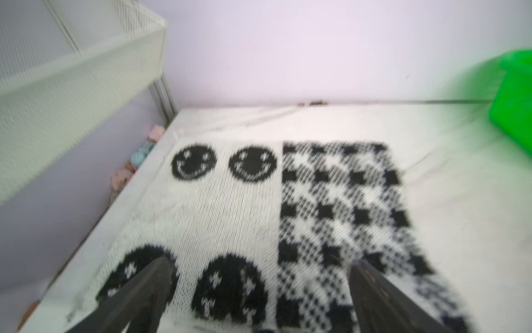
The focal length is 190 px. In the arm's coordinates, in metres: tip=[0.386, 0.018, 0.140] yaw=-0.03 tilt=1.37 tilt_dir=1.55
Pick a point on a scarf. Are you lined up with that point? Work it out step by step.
Scarf: pixel (288, 216)
Spot straight below the gripper: (272, 331)
Gap right in the picture ≈ 0.025 m
Gap up in the picture ≈ 0.106 m
Picture right, in the arm's axes = (cos(yaw), sin(yaw)) = (cos(-0.03), sin(-0.03)) = (1.000, -0.030)
Picture up, in the arm's axes = (-sin(yaw), cos(yaw)) = (0.030, 1.000)
Move = gap right × picture right + gap up × picture up = 0.025 × (1.000, -0.030) + 0.106 × (0.030, 1.000) = (0.028, 0.105) m
Target = tip + move = (0.386, 0.018) + (0.028, 0.105) = (0.414, 0.123) m
Length of the move = √(0.028² + 0.105²) = 0.109 m
Lined up (within 0.02 m)? 0.109 ≥ 0.02, so no
